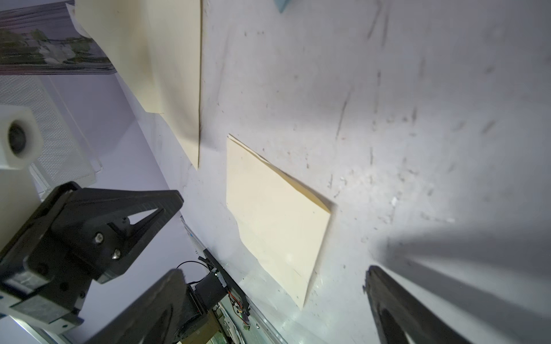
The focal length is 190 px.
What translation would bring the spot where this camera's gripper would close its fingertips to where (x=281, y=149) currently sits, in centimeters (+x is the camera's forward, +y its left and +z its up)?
(2.7, -0.5, 6.1)

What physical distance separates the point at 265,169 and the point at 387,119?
8.9cm

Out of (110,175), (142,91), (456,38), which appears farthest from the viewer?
(110,175)

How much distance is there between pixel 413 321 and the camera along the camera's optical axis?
0.208 ft

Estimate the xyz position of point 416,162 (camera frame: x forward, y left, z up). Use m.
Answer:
(0.069, -0.052, 0.002)

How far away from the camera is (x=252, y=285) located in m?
0.313

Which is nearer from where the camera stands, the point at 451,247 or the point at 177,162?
the point at 451,247

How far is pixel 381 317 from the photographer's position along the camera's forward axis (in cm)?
8.3

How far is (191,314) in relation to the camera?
40.0 cm

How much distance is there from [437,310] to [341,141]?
0.084 meters

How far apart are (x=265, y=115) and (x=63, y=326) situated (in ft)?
0.657

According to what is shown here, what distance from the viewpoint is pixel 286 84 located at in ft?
0.320

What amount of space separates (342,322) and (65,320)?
0.669 feet

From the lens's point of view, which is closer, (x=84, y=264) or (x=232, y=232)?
(x=84, y=264)

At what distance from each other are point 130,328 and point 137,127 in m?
0.633

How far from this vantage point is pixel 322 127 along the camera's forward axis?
0.092 m

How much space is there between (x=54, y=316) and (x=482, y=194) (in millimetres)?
242

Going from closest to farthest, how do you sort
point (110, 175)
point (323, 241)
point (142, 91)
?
point (323, 241)
point (142, 91)
point (110, 175)

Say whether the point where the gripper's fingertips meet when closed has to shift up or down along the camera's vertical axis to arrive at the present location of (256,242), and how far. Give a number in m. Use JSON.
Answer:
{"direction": "down", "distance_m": 0.028}

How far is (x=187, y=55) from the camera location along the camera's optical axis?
0.515 feet

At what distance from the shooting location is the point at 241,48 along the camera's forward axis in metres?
0.110

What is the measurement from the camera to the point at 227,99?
0.470 ft

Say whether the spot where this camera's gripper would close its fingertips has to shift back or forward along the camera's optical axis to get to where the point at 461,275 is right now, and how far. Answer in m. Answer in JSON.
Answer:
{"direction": "back", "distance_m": 0.022}

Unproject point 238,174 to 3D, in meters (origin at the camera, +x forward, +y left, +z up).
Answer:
(0.181, 0.032, -0.006)

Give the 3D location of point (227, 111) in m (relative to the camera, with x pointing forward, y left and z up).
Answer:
(0.150, 0.035, 0.041)

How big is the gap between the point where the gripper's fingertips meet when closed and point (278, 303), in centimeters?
19.6
